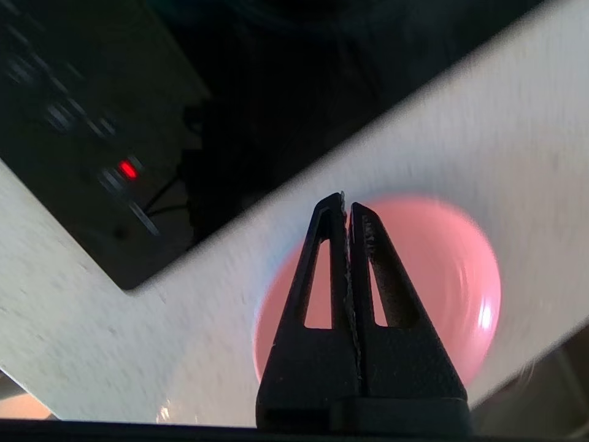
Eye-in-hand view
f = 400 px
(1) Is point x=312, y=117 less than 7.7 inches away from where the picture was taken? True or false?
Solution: false
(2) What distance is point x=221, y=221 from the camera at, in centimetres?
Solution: 28 centimetres, roughly.
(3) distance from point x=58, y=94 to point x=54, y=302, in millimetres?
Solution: The distance is about 138 millimetres.
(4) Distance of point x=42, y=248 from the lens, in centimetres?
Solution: Depth: 26 centimetres.
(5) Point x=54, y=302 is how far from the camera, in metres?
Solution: Roughly 0.27 metres from the viewpoint.
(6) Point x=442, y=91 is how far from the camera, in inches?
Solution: That's 12 inches.
